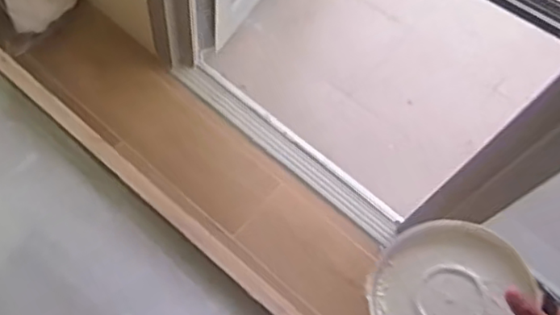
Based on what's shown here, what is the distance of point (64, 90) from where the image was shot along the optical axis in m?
1.67

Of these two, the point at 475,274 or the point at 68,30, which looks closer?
the point at 475,274

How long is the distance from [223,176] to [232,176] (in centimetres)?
2.5

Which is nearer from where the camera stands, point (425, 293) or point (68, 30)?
point (425, 293)

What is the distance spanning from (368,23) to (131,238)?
46.51 inches

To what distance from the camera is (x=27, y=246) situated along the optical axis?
113.6 centimetres

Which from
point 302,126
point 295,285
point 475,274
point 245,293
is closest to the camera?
point 475,274

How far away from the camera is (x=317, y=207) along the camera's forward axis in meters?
1.67

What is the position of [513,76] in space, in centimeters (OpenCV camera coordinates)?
(67.7, -23.7, 189.2)

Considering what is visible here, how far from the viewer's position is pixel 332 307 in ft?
5.17

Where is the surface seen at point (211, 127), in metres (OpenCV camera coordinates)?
(-0.193, -0.083, 1.695)

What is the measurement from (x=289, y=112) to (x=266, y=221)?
385 mm

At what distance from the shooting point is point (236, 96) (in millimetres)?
1754

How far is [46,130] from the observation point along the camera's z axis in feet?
4.07

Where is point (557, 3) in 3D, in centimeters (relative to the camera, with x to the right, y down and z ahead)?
(91.3, -51.3, 216.6)

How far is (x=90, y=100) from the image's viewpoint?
1669 mm

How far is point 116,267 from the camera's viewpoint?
115.8 cm

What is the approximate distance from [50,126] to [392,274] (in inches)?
31.96

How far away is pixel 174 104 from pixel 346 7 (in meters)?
0.70

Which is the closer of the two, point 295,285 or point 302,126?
point 295,285

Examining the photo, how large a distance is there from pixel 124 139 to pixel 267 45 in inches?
21.25

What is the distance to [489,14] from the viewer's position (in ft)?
6.60

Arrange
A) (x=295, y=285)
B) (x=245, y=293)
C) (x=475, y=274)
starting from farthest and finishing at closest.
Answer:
1. (x=295, y=285)
2. (x=245, y=293)
3. (x=475, y=274)
